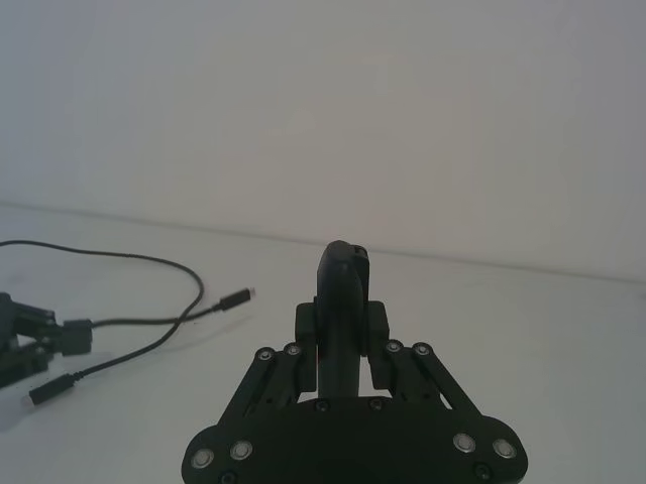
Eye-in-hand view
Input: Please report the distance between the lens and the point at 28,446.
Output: 0.271m.
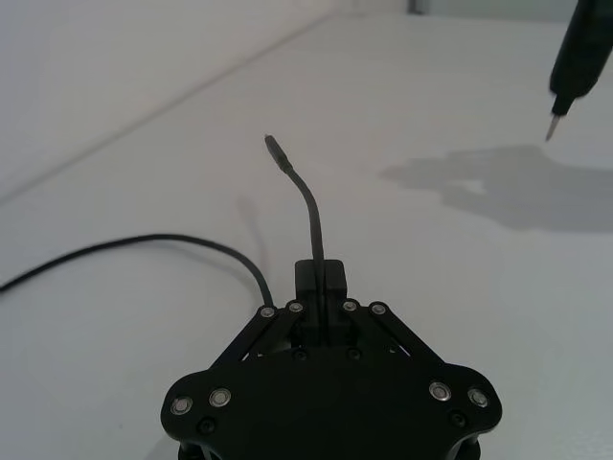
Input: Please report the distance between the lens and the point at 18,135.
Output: 0.338m.
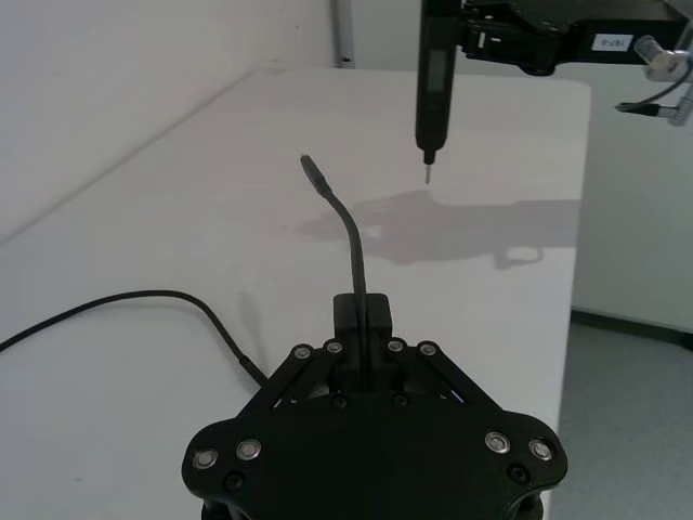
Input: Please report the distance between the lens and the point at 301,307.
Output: 0.325m.
